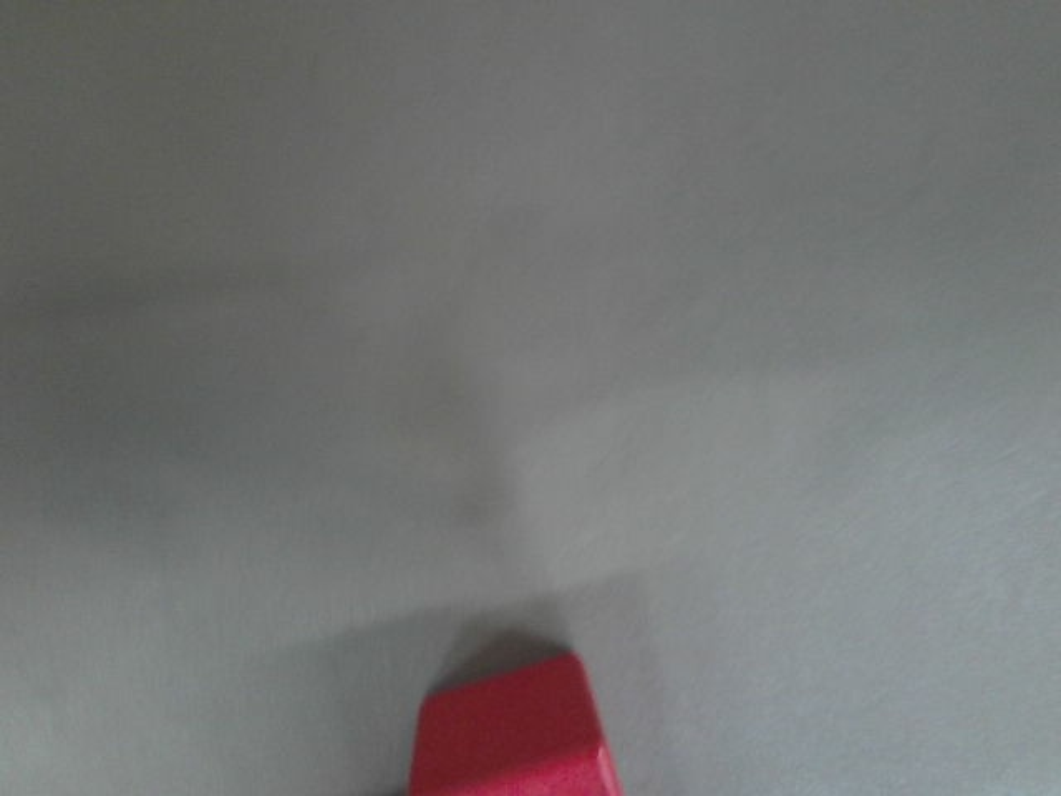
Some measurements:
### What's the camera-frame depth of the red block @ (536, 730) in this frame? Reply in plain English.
The depth is 7.5 inches.

